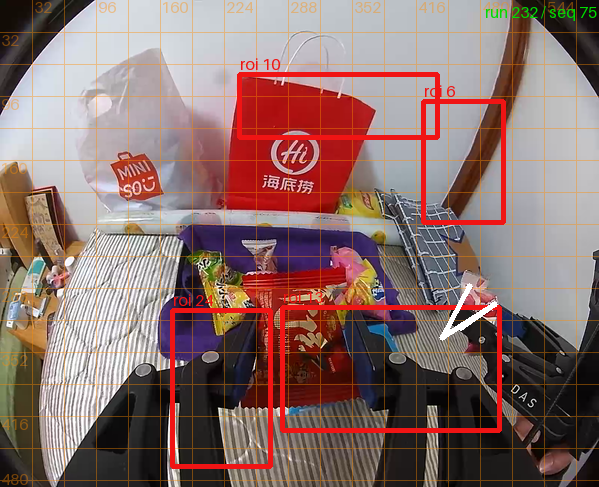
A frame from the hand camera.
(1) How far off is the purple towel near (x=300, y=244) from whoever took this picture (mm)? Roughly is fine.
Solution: 427 mm
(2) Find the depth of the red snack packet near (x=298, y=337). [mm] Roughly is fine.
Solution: 101 mm
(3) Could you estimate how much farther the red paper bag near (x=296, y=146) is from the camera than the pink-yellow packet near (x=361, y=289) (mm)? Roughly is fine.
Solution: 62 mm
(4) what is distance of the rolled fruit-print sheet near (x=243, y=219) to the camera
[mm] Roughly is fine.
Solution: 389 mm
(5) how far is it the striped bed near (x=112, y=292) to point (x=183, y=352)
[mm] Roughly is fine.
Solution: 168 mm
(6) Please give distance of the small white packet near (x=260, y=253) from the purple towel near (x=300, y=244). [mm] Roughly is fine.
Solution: 152 mm
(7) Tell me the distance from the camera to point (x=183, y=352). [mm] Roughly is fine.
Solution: 230 mm
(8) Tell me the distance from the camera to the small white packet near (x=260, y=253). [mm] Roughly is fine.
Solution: 284 mm
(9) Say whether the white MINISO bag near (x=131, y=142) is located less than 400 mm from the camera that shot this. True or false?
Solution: True
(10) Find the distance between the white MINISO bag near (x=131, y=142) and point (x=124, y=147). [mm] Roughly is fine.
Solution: 20 mm
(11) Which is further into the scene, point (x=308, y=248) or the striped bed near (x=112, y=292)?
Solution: Point (x=308, y=248)
